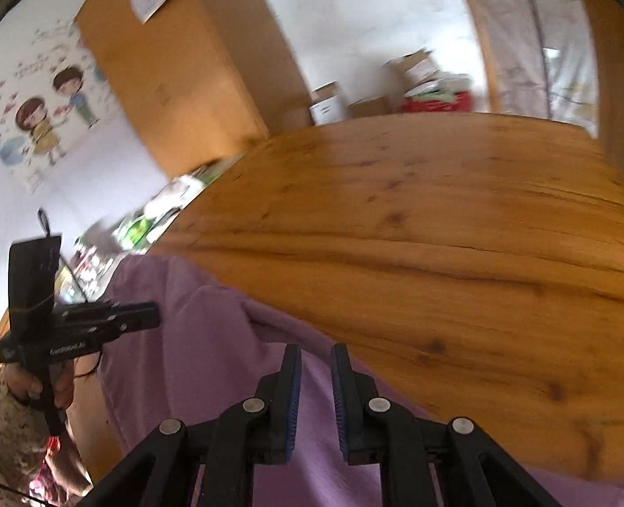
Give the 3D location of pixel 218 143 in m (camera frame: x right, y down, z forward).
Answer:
(-0.435, -0.524, 1.165)

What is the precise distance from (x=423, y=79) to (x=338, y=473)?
52.64 inches

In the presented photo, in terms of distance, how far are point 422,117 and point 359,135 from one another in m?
0.13

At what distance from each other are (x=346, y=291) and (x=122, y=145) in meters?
1.66

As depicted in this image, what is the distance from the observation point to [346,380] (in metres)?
0.08

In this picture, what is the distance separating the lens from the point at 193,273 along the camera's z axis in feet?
0.91

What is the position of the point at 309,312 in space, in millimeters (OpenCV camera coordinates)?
(-2, 46, 212)

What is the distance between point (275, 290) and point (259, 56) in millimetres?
1223

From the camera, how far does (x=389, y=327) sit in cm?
17.6

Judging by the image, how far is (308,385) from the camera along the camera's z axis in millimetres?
148

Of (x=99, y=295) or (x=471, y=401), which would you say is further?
(x=99, y=295)

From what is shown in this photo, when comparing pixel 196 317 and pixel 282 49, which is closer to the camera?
pixel 196 317

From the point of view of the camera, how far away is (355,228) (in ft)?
0.88

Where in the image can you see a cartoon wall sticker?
(42, 114)

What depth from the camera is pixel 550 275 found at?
14.7cm

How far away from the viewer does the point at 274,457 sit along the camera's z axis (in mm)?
57

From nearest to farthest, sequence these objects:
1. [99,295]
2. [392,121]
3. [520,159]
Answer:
1. [520,159]
2. [392,121]
3. [99,295]

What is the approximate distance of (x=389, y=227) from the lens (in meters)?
0.25
